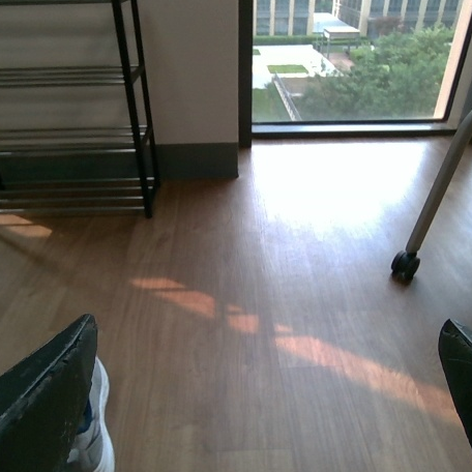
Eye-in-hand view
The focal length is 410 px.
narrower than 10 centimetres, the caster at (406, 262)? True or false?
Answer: true
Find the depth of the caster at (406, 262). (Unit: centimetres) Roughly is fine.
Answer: around 89 centimetres
